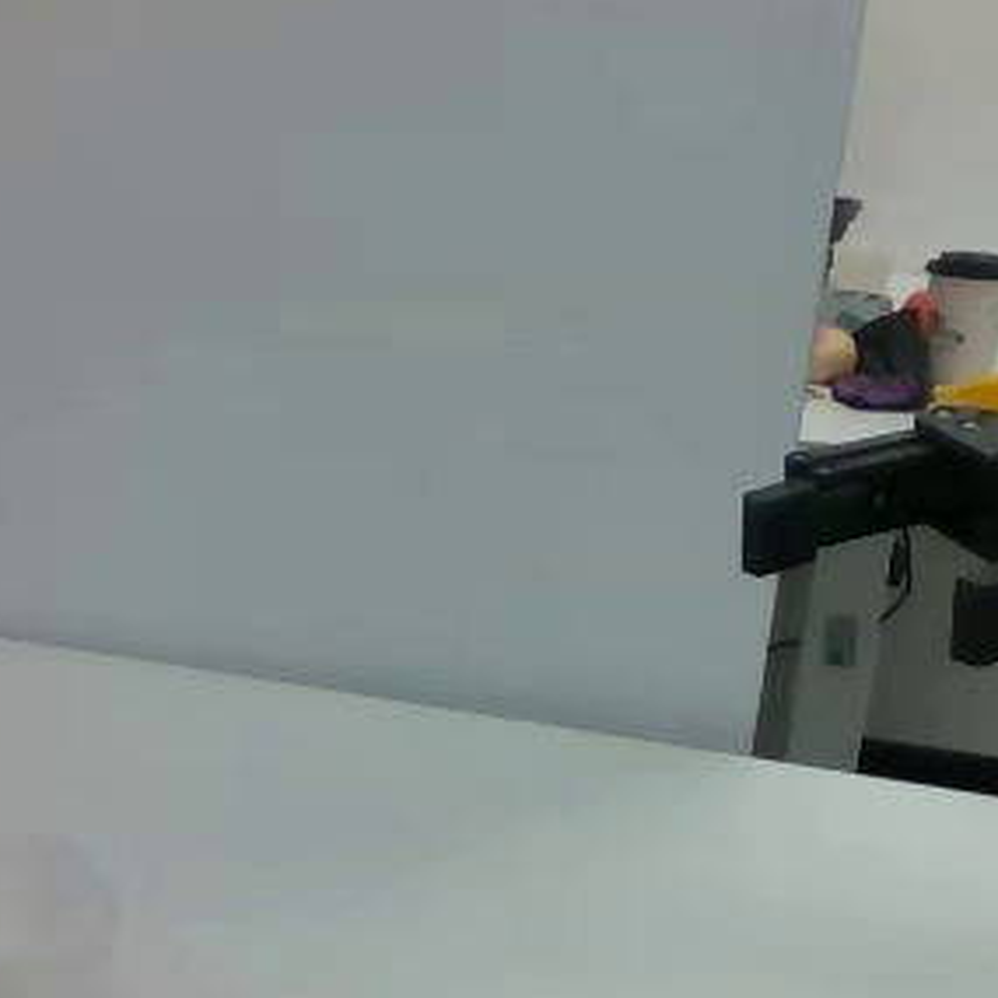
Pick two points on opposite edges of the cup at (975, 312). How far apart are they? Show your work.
Physical size ≈ 11.0 cm
Opposite edges: (975, 253), (975, 376)
Size in the image = 376 - 253 = 123 px
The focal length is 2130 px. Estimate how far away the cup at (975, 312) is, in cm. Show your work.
Distance = focal length × physical size / size in the image = 2130 × 11.0 / 123 = 190.5 cm
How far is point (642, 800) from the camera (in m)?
0.82
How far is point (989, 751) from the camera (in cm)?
210.3
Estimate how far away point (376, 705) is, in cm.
90.1
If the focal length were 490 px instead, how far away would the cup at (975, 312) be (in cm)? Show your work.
Distance = focal length × physical size / size in the image = 490 × 11.0 / 123 = 43.8 cm
